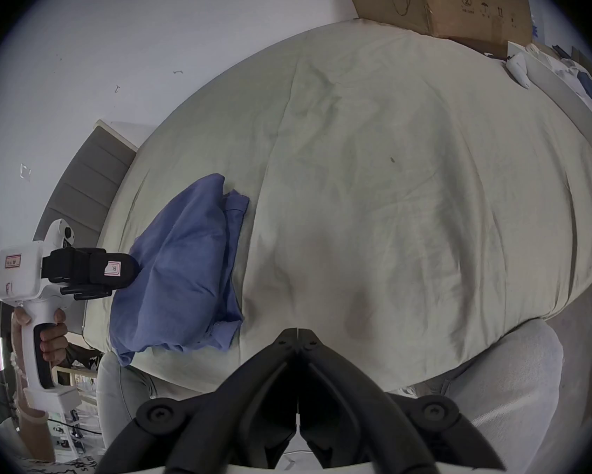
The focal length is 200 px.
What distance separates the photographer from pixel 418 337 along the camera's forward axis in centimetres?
10.6

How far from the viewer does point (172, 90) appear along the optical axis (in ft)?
2.485

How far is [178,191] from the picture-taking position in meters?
0.313

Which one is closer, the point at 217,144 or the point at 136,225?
the point at 217,144

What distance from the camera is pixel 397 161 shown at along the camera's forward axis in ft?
0.533

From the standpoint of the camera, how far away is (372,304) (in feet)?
0.420

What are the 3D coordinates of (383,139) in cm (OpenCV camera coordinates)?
(8.9, -10.1, 17.8)

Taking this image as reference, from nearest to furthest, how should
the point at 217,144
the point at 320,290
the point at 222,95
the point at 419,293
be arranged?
the point at 419,293 → the point at 320,290 → the point at 217,144 → the point at 222,95

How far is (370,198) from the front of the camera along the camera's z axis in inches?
6.29

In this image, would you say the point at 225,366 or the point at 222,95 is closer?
the point at 225,366

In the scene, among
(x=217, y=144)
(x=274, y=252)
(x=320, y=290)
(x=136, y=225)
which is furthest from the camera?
(x=136, y=225)

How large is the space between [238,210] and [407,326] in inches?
7.43

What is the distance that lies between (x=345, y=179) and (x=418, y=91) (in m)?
0.184

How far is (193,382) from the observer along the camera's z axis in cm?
16.0

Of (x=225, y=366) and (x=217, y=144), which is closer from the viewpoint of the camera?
(x=225, y=366)

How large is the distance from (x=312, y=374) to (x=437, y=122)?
0.251m

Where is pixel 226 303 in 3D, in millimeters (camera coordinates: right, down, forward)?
(-65, 62, 172)

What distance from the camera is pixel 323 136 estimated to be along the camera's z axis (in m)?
0.212

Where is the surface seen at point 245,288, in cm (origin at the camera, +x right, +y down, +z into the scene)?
(-4.7, 4.7, 17.6)

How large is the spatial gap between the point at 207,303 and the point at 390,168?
0.201 metres

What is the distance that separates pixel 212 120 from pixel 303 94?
0.243m

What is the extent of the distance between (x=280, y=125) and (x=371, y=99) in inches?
5.17

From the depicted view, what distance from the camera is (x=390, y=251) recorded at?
0.137 metres
